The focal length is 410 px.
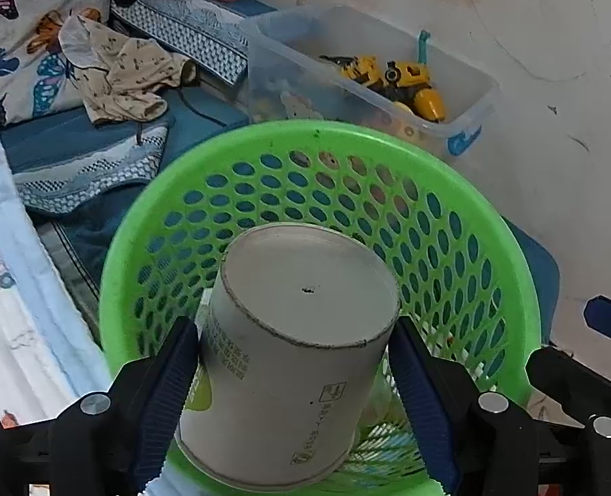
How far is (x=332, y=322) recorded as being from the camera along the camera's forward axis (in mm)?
104

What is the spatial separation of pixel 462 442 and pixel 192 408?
86 millimetres

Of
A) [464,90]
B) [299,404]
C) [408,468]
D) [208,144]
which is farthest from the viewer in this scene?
[464,90]

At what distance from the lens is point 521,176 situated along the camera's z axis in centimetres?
76.7

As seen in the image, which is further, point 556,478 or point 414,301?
point 414,301

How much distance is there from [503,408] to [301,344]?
0.161 feet

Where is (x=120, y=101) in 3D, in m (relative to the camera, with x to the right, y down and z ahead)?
(-0.406, -0.319, 0.801)

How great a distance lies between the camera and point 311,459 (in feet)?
0.398

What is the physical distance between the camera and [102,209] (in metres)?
0.639

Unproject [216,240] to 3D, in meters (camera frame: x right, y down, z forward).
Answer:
(-0.073, -0.006, 0.333)

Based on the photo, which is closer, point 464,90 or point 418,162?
point 418,162

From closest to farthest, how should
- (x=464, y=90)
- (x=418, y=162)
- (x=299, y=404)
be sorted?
1. (x=299, y=404)
2. (x=418, y=162)
3. (x=464, y=90)

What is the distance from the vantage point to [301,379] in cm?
10.2

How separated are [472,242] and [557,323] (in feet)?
2.583

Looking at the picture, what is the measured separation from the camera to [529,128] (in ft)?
2.309

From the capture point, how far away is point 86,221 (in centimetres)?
62.8

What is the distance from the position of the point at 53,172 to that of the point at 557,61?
0.976 m

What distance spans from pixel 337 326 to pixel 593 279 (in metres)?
0.908

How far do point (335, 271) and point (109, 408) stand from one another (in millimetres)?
72

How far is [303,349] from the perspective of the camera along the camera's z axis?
9.8 cm

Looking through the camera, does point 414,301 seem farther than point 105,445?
Yes

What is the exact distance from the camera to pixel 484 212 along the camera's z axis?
274 millimetres

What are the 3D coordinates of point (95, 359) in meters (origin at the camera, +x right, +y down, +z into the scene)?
(-0.116, 0.064, 0.203)
